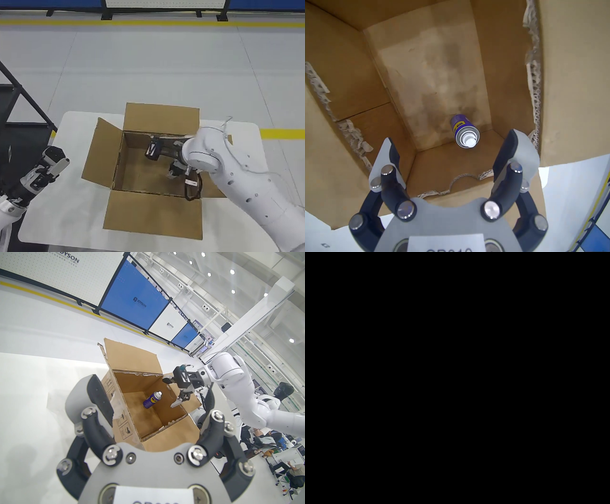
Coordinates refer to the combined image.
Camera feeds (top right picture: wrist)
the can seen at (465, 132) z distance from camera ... 7.6 in
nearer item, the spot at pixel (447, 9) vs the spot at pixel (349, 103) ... the spot at pixel (349, 103)
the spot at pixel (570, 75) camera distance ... 4.5 in
